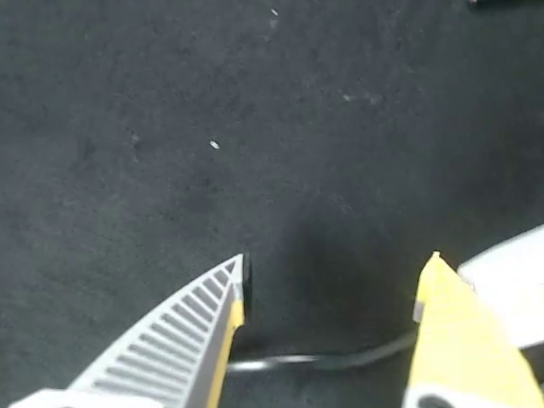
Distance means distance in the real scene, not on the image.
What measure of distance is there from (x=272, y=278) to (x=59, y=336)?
0.265 feet

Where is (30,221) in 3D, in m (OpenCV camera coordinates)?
(-0.087, 0.006, 0.156)

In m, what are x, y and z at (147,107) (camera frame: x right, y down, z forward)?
(-0.045, -0.035, 0.155)

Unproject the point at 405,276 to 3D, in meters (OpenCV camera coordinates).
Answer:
(0.049, 0.027, 0.160)

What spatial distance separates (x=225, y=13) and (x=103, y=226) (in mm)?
88

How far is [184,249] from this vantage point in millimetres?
158

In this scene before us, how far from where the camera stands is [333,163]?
0.515ft

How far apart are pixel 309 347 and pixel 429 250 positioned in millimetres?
57

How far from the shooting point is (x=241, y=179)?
0.514 feet

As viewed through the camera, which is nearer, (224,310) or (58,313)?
(224,310)

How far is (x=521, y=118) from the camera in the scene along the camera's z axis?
0.158 meters

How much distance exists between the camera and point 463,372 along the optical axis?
0.083m

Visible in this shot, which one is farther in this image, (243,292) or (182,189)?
(182,189)

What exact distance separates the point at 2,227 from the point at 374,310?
0.456 ft

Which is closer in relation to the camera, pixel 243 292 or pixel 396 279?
pixel 243 292

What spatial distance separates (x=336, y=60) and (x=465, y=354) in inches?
4.22

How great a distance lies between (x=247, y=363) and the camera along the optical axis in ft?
0.524

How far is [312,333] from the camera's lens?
0.160 m

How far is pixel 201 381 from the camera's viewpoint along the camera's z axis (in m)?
0.086

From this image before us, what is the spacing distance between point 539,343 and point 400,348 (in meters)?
0.053

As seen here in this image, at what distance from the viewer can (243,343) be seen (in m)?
0.160
